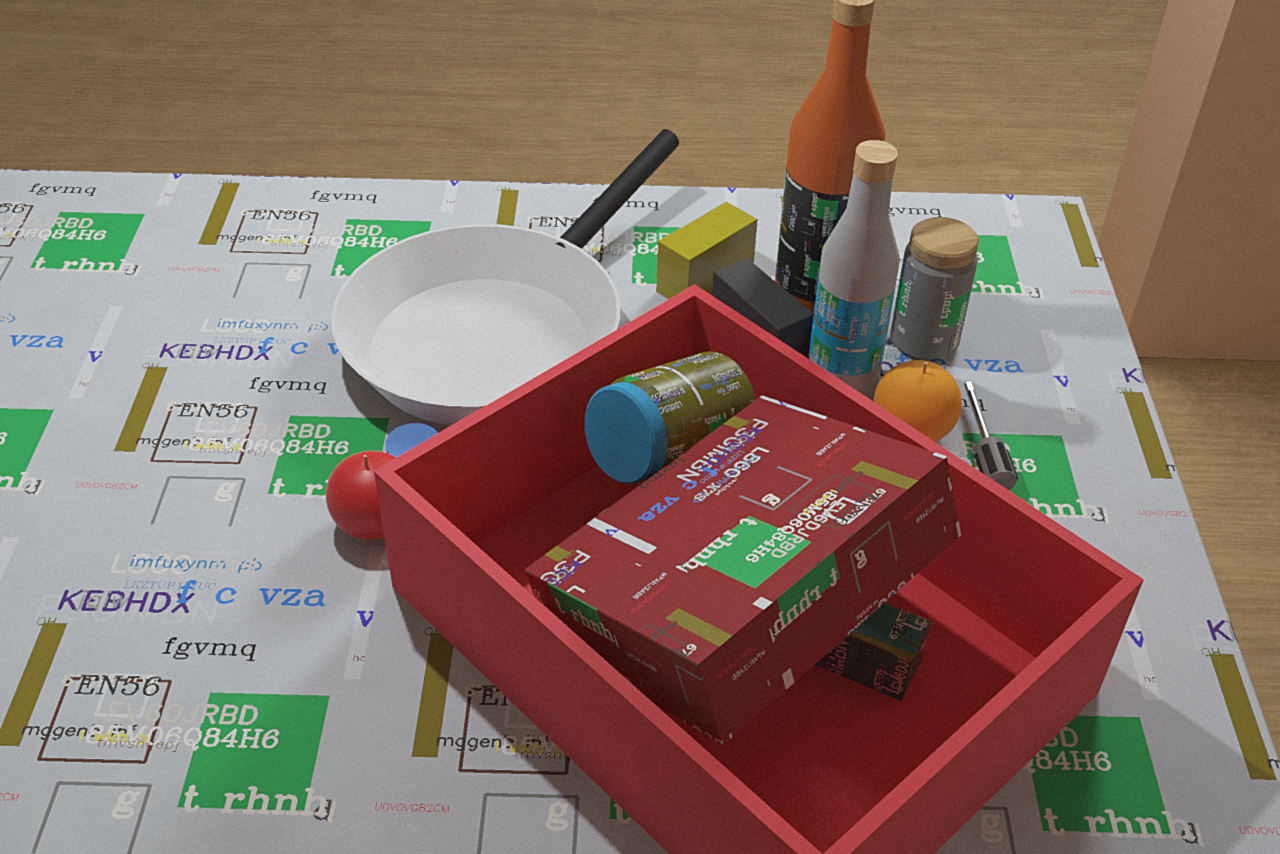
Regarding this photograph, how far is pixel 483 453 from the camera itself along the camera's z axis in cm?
101.2

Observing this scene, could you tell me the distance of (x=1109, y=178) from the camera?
2854 millimetres

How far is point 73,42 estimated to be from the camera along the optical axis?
3179 mm

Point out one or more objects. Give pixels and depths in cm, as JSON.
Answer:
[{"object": "screwdriver", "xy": [991, 449], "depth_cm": 111.4}, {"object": "pan", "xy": [482, 305], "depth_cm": 126.5}]

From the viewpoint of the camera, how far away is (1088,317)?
127.2 cm

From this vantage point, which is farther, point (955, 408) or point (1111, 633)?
point (955, 408)

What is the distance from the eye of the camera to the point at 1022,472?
113.1 cm

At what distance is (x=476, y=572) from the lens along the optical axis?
903 mm

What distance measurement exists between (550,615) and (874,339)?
1.310 feet

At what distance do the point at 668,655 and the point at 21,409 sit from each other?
2.116 ft

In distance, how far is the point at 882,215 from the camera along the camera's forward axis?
106.3 centimetres

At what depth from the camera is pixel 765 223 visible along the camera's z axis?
136.7cm

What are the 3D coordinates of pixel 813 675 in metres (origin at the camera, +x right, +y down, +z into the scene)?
(0.119, 0.170, 0.982)

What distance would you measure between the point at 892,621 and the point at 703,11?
261.1cm

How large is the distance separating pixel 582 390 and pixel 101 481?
384 mm

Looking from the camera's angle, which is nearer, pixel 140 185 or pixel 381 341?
pixel 381 341

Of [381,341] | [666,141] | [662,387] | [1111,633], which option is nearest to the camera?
[1111,633]

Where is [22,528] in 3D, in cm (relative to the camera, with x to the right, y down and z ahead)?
(-46.2, 7.6, 107.2)
